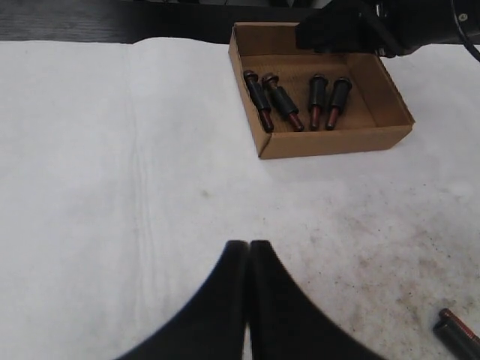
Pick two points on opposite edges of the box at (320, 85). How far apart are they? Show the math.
Actual size ≈ 16.6 cm
Edges: (239, 91), (392, 80)
Size in pixels = √((392 − 239)² + (91 − 80)²) = 153 px
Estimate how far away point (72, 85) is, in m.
0.358
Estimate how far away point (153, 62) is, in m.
0.395
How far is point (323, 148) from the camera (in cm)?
36.4
